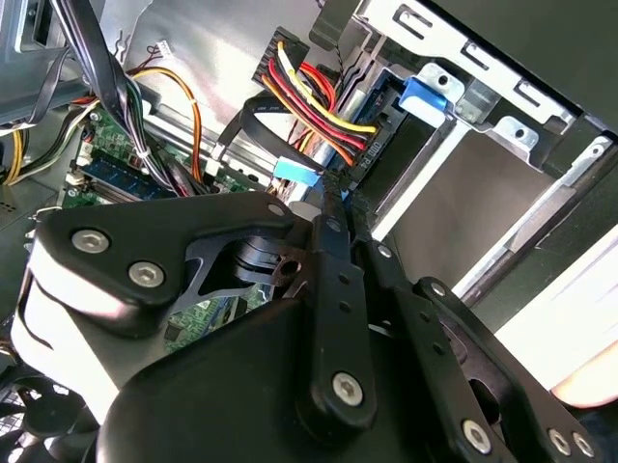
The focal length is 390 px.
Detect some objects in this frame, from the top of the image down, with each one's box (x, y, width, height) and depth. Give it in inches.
1. metal drive bracket: [356, 0, 220, 133]; 4.5 in
2. black cable bundle: [51, 0, 79, 135]; 7.1 in
3. black ribbon cable: [25, 48, 45, 77]; 7.9 in
4. black ribbon cable: [239, 95, 85, 78]; 6.6 in
5. black cable bundle: [20, 109, 63, 67]; 11.6 in
6. green circuit board: [62, 110, 207, 243]; 15.1 in
7. metal drive bracket: [470, 116, 71, 55]; 5.5 in
8. metal drive bracket: [453, 136, 160, 161]; 5.1 in
9. black cooling fan: [0, 370, 98, 93]; 11.8 in

